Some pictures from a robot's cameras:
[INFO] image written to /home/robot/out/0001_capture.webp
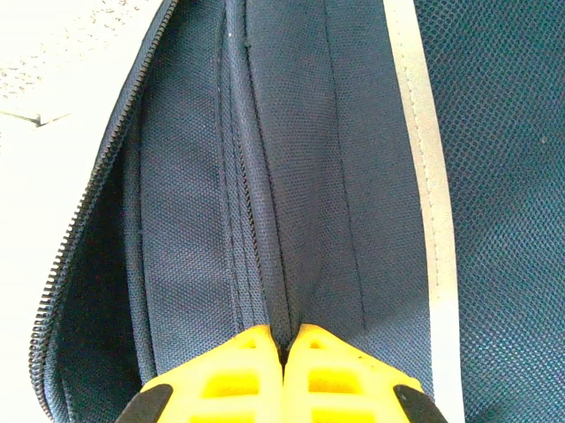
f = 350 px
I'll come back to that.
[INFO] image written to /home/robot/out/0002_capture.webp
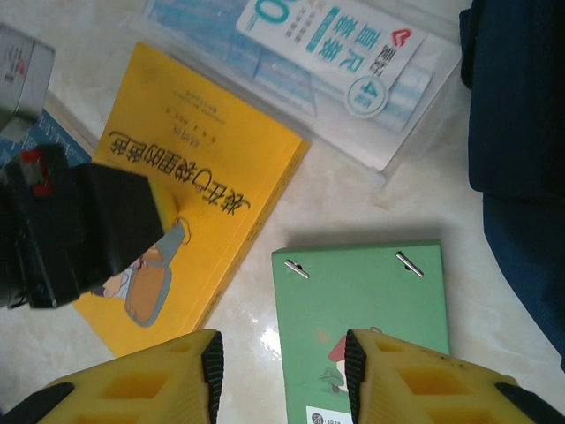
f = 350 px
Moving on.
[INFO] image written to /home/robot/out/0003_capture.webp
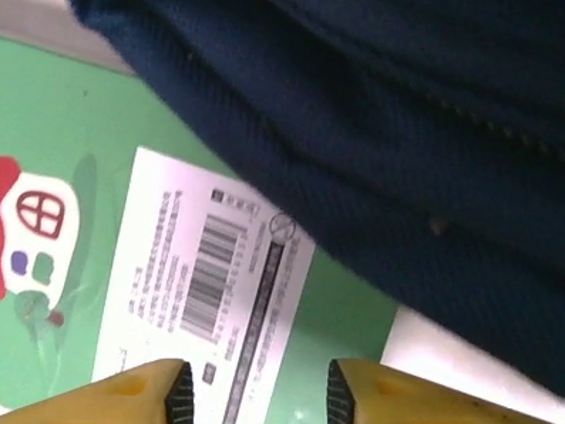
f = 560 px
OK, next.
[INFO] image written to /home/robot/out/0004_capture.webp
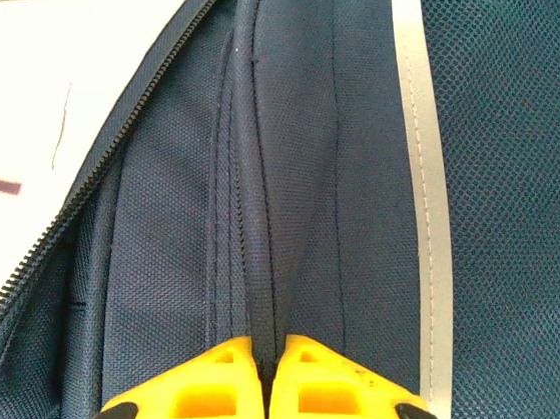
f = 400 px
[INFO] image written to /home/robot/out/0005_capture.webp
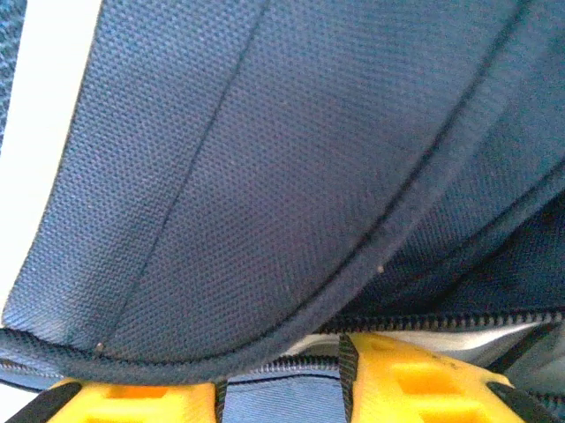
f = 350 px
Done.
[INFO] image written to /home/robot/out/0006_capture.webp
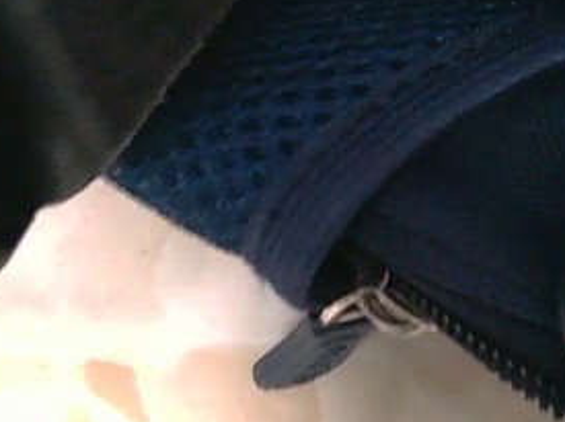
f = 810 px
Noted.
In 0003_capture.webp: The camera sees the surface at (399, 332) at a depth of 0.115 metres.
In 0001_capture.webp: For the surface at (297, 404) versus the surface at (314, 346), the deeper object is the surface at (314, 346).
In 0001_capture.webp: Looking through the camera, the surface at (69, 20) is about 0.426 metres away.
